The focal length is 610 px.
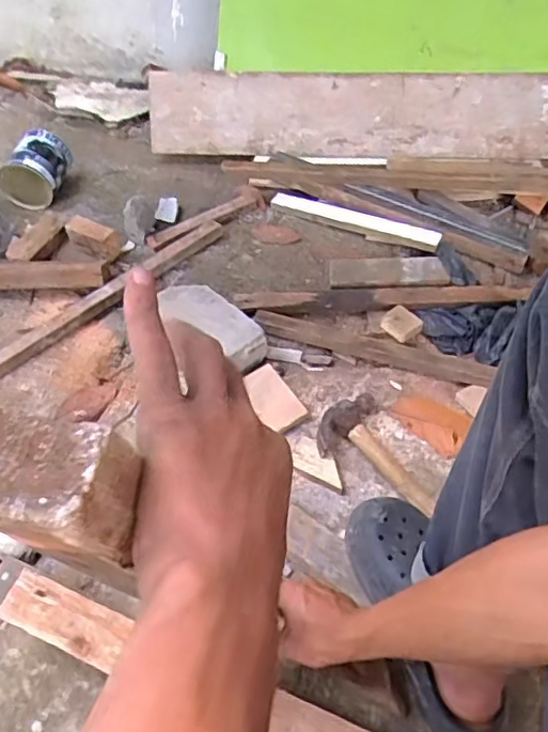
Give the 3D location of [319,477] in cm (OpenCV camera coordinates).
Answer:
(6.6, 15.9, 87.6)

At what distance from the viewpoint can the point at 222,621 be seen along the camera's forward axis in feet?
0.64

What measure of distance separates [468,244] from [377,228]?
175mm

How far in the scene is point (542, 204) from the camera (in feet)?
4.13

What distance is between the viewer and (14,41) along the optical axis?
151.5 centimetres

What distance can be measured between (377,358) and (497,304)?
25.5 cm

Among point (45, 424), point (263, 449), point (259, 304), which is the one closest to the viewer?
point (45, 424)

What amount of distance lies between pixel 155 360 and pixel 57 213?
1.13 metres

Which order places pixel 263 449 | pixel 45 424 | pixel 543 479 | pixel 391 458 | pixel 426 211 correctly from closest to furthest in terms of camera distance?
pixel 45 424, pixel 263 449, pixel 543 479, pixel 391 458, pixel 426 211

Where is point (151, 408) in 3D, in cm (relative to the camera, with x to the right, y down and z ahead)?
(-4.9, 1.7, 24.5)

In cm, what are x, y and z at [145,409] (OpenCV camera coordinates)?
(-5.1, 1.7, 24.5)

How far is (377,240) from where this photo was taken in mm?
1177

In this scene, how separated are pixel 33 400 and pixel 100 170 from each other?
608mm

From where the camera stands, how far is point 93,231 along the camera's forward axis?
1.13m

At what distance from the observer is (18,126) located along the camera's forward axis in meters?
1.40

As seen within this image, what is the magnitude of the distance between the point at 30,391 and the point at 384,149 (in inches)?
34.43

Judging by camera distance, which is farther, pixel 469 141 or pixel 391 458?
pixel 469 141

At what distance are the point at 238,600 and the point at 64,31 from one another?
1.62m

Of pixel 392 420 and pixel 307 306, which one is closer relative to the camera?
pixel 392 420

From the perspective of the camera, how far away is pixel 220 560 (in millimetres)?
213

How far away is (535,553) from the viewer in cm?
39.0

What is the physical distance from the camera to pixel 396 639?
489 millimetres
